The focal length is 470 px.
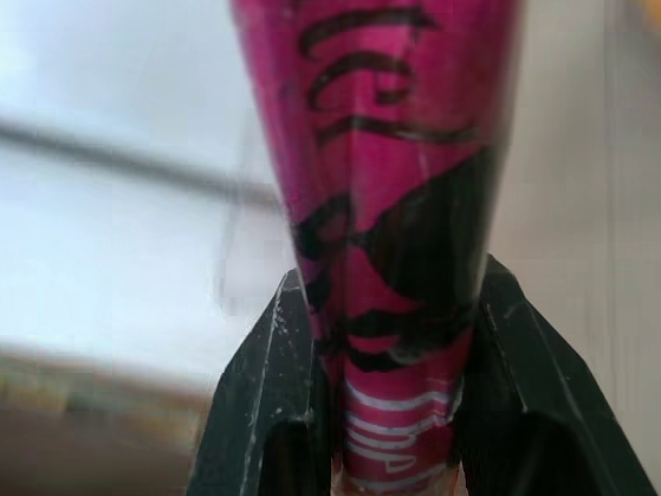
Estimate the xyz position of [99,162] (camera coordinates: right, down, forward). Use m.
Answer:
(-0.295, -0.109, 0.597)

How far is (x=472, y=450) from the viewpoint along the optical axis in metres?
0.064

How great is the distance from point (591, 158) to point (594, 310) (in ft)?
0.377

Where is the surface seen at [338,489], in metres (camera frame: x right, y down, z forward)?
(0.001, 0.037, 0.072)

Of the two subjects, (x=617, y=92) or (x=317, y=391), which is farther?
(x=617, y=92)

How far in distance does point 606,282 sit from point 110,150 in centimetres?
56.6

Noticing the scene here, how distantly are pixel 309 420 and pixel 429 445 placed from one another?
19mm

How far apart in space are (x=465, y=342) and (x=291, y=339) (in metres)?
0.023

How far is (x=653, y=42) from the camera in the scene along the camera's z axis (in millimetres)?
317

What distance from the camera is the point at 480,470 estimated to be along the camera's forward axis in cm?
6.2

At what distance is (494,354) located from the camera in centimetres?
6.1

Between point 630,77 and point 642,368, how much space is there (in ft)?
0.672

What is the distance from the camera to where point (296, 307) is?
0.068 m

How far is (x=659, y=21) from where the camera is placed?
29.7cm

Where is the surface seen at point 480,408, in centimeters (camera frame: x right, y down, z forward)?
(2.0, 2.1, 6.2)

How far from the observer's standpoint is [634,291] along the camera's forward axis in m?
0.301

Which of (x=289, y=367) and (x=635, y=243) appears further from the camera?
(x=635, y=243)

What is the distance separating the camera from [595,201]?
0.336 meters

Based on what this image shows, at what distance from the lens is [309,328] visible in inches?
2.57

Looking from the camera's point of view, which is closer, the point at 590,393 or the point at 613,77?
the point at 590,393

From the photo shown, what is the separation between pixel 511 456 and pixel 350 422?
0.021 metres
